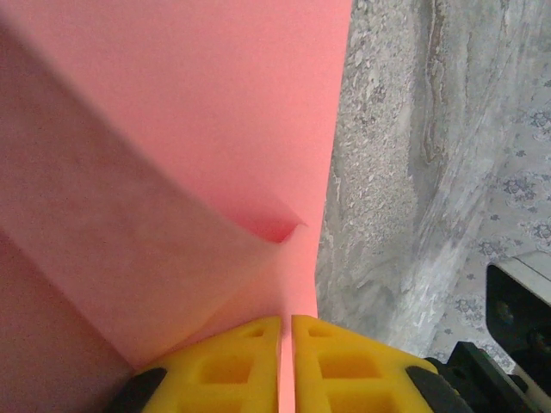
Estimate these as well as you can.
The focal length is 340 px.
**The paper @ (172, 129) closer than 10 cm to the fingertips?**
Yes.

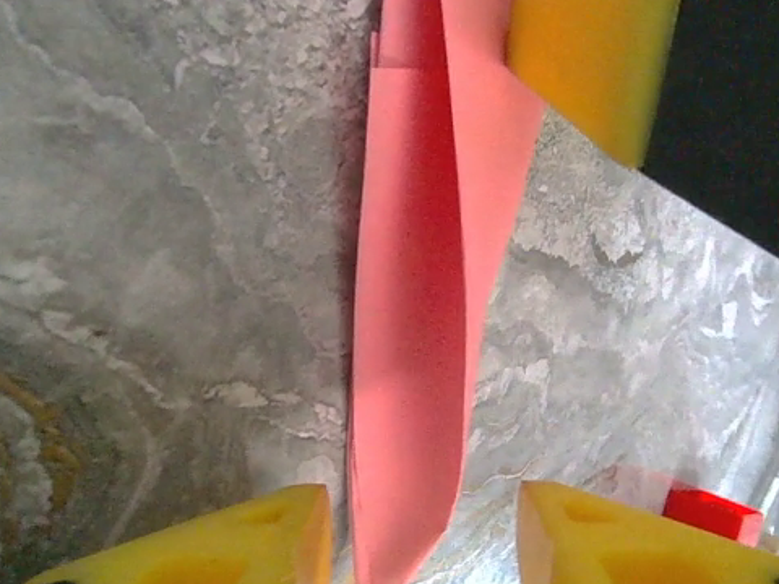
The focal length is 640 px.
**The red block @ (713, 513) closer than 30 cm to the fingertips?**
Yes.

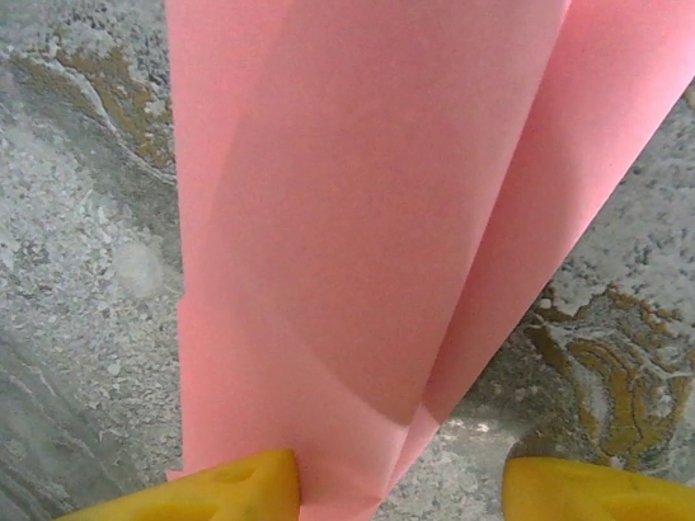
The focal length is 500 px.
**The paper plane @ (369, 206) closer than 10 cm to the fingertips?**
Yes.

